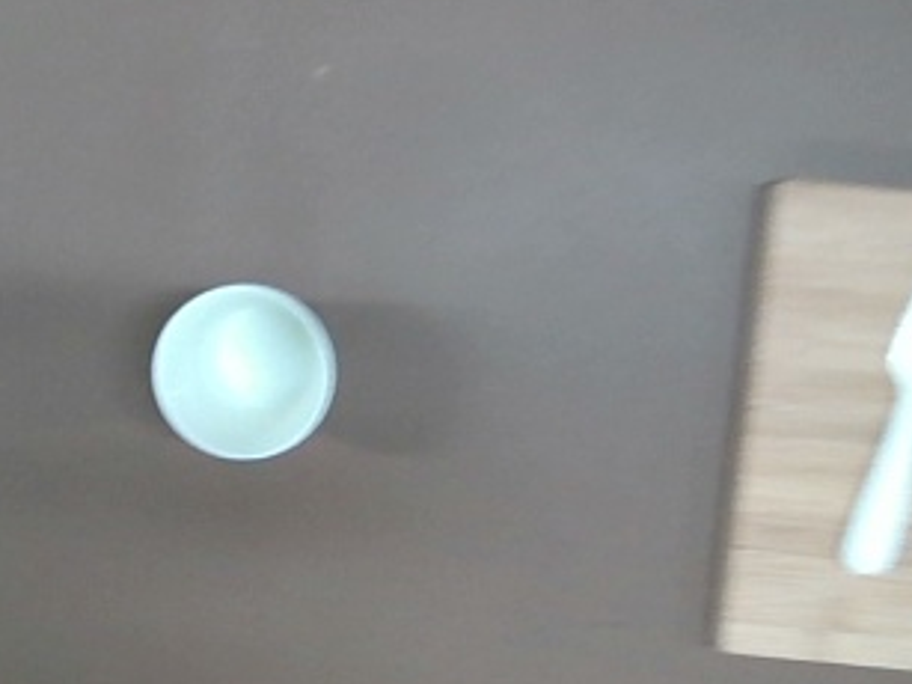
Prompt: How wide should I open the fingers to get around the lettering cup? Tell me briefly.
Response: Close to 0.088 m.

